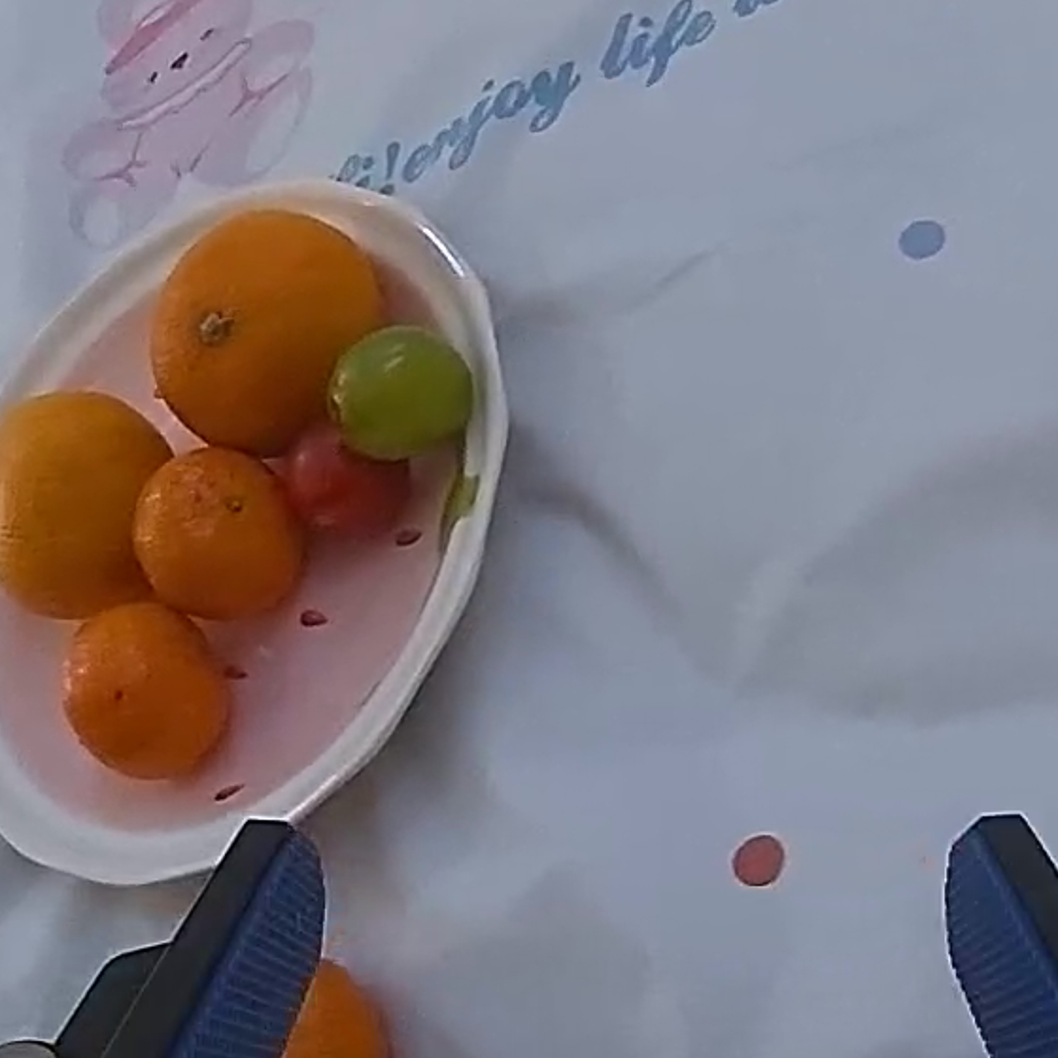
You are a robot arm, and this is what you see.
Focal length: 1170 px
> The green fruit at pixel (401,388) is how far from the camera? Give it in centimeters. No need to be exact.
~25 cm.
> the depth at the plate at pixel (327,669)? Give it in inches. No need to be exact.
~11 in.
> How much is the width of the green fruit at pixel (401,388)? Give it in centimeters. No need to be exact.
~3 cm.
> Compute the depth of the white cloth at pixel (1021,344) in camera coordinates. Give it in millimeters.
~226 mm.
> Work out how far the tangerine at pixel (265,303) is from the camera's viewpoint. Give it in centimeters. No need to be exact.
~27 cm.
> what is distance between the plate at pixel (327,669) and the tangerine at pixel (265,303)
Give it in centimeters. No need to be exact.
~9 cm.
